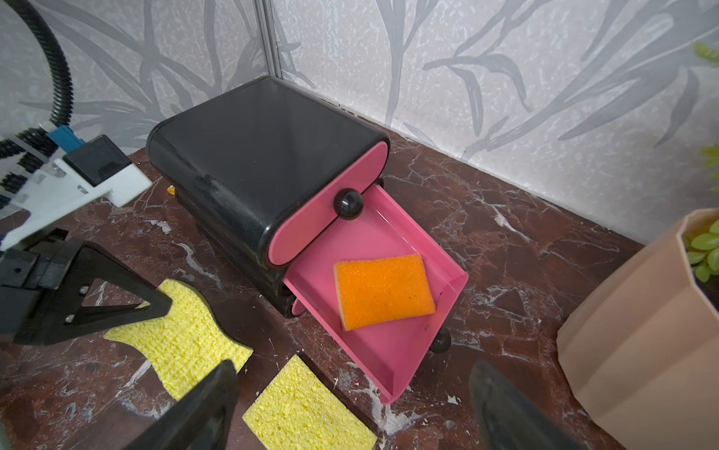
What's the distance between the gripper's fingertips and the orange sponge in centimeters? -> Measured at the fingertips, my distance to the orange sponge is 21.0 cm.
